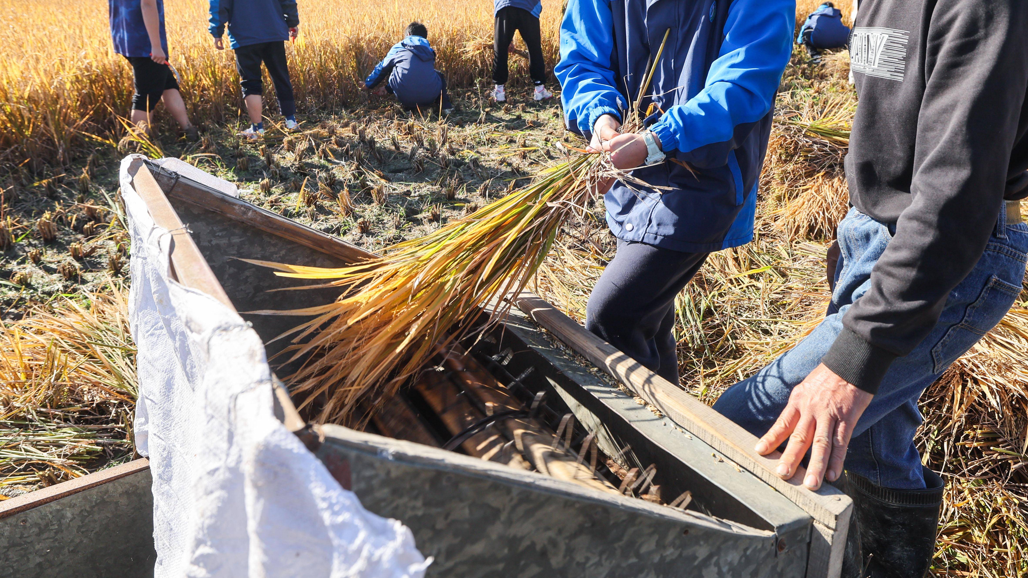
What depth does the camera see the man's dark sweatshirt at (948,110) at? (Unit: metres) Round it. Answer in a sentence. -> From the lens, the man's dark sweatshirt at (948,110) is about 1.0 m away.
